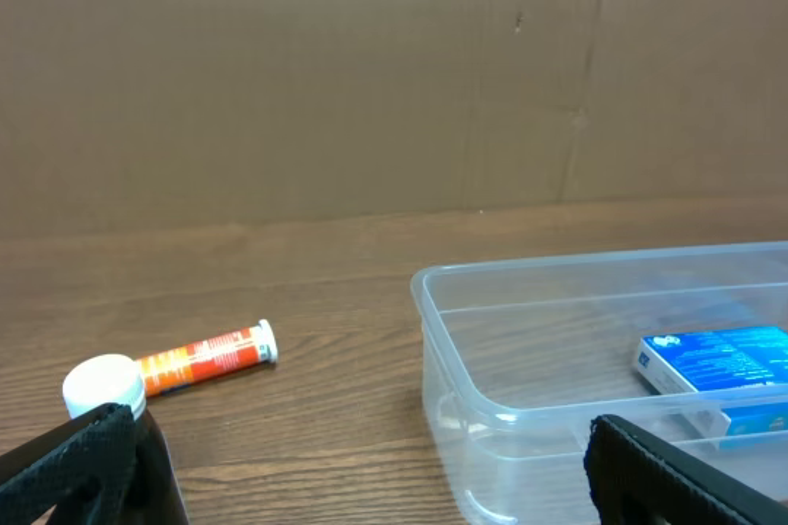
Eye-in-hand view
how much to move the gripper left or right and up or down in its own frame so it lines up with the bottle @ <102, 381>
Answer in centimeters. Move 10.6 centimeters left and 5.8 centimeters down.
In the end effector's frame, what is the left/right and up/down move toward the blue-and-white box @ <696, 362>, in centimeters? Move 22.7 centimeters right and 12.6 centimeters down.
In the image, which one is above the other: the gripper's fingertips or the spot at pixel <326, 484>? In the image, the gripper's fingertips are above the spot at pixel <326, 484>.
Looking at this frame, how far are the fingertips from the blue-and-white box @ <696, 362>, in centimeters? Estimated at 31.9 centimeters.
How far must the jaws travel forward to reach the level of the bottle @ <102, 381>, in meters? Still 0.084 meters.
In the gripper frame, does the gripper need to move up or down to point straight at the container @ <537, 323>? The gripper should go down.
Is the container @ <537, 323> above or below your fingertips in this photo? The container @ <537, 323> appears above the fingertips in the photo.
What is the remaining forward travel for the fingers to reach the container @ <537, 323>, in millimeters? Still 215 millimeters.
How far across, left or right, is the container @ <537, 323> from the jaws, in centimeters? My estimate is 12.7 centimeters right.
